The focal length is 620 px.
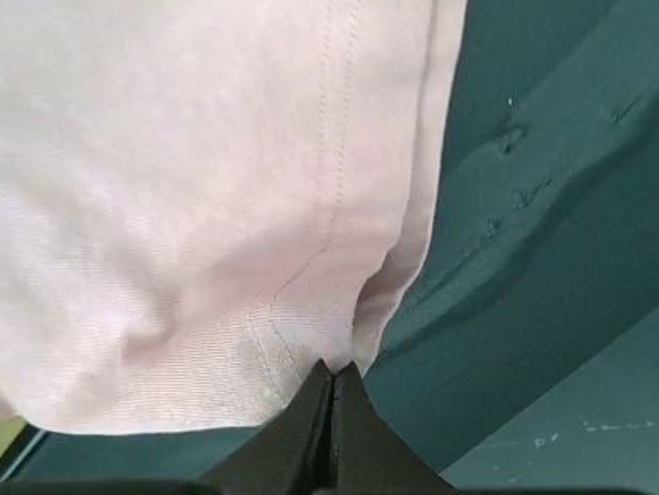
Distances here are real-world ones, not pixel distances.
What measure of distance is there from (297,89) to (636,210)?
0.103 m

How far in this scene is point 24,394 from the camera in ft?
0.649

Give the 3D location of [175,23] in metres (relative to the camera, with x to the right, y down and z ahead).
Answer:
(-0.035, -0.051, 0.148)

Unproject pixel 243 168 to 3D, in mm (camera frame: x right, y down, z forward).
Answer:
(-22, -20, 163)

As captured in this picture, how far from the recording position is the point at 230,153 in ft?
0.530

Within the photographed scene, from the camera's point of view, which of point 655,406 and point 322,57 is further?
point 655,406

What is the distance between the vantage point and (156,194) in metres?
0.167

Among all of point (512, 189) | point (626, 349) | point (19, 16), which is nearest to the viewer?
point (19, 16)

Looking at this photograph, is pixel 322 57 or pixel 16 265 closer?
pixel 322 57

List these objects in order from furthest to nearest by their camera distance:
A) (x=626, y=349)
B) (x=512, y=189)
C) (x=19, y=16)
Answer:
(x=626, y=349) → (x=512, y=189) → (x=19, y=16)

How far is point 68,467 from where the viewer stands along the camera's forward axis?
0.226 metres

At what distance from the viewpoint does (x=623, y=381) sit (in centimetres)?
21.0

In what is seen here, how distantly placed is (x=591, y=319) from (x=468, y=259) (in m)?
0.049

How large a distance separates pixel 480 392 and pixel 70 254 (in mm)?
138

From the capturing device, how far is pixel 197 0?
0.146 m

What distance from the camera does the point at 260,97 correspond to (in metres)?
0.155

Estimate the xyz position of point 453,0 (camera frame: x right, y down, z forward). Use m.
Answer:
(0.029, -0.056, 0.146)

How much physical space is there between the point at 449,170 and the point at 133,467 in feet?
0.514

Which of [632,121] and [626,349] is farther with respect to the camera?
[626,349]

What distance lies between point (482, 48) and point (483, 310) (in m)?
0.079

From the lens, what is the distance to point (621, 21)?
0.152 metres

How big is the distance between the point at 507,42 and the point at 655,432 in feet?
0.522

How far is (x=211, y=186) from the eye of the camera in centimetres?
16.6
